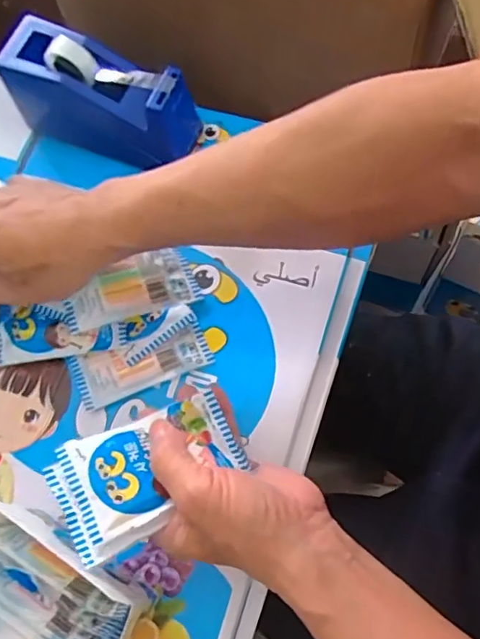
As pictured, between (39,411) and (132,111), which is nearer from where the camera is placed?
(39,411)

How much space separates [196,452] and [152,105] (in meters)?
0.274

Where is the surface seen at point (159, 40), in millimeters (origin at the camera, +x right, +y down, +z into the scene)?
(-69, -242, 514)

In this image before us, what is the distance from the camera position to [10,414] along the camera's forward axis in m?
0.417

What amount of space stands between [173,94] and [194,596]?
0.382m

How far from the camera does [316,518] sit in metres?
0.294

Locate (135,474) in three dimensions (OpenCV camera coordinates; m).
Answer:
(-0.062, 0.094, 0.316)

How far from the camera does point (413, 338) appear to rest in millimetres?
500

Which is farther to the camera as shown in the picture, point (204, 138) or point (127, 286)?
point (204, 138)

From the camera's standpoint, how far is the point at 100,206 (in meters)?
0.348

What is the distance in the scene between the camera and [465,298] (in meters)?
0.713

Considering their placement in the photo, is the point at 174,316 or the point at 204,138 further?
the point at 204,138

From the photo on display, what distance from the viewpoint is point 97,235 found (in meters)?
0.347

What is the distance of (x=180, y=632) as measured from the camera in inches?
13.45

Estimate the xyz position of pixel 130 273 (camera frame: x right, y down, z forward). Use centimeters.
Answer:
(-8.4, -3.4, 43.1)

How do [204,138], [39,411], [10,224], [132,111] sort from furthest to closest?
[204,138] → [132,111] → [39,411] → [10,224]

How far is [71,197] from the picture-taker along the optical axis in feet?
1.172

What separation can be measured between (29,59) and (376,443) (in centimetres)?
43.9

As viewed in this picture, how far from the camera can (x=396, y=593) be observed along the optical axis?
0.283 meters

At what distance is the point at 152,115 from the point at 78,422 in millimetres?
249

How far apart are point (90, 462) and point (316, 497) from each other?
138 millimetres

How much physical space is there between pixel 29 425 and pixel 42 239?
0.477ft

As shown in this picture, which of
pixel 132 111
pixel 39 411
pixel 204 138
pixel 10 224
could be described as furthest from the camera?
pixel 204 138
